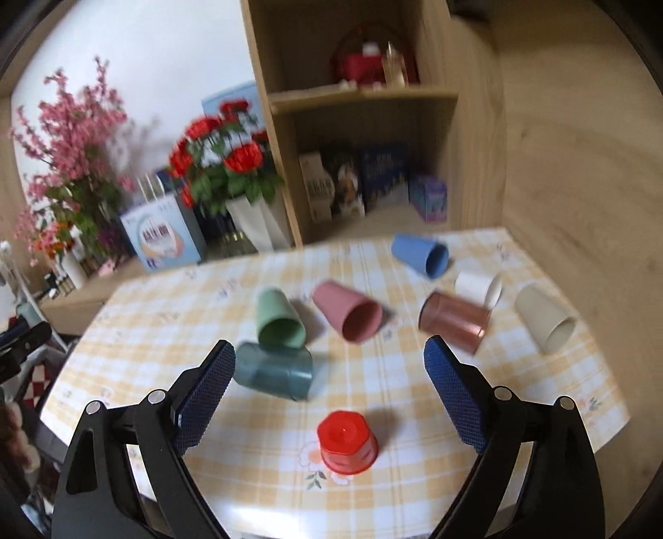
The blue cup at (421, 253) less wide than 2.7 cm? No.
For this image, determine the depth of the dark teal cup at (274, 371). I'd estimate 28.0 cm.
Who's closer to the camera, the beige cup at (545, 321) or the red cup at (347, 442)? It looks like the red cup is nearer.
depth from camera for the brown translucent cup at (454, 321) The camera is 30.3 cm from the brown translucent cup at (454, 321).
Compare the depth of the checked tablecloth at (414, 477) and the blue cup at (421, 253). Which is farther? The blue cup sits farther back.
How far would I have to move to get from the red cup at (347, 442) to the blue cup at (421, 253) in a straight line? I'd say 34.1 cm.
